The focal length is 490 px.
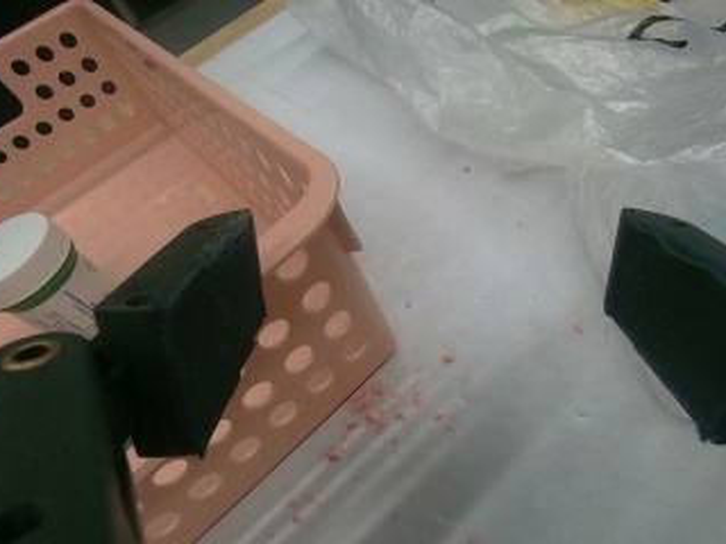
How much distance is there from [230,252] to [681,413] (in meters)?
0.13

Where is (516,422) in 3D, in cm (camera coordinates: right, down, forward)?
(4.8, 4.7, 14.9)

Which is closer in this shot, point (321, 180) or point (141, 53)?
point (321, 180)

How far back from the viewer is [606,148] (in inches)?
7.98

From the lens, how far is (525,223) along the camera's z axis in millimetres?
194

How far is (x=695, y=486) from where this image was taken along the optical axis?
0.399 feet

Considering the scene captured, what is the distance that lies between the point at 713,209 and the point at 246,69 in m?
0.32

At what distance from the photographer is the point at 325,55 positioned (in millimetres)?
340

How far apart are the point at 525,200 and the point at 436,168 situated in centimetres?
4.9

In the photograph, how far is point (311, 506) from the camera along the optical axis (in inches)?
6.16

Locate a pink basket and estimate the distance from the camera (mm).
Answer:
(305, 171), 124 mm

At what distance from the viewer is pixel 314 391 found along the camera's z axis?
6.22 inches

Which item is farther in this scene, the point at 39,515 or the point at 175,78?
the point at 175,78

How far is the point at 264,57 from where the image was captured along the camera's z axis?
1.214 feet

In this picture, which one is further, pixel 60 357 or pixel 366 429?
pixel 366 429

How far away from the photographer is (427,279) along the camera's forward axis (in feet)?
0.64

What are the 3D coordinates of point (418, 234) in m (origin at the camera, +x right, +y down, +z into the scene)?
(0.024, -0.016, 0.211)
